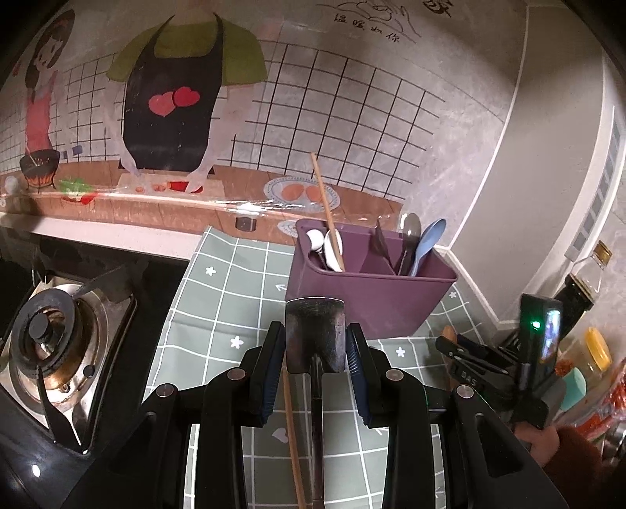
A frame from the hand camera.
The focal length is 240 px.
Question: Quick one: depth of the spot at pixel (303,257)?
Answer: About 21.1 centimetres

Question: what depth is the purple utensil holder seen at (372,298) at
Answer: About 22.8 centimetres

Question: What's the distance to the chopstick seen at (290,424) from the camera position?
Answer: About 18.4 centimetres

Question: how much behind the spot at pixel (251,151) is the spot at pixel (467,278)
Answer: About 7.0 centimetres

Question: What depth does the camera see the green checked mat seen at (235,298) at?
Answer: About 28.4 centimetres

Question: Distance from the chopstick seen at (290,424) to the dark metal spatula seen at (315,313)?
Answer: About 13.5 centimetres

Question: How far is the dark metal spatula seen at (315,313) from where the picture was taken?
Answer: About 12.6 centimetres

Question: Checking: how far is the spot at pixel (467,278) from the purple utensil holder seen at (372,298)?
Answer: About 26.7 centimetres

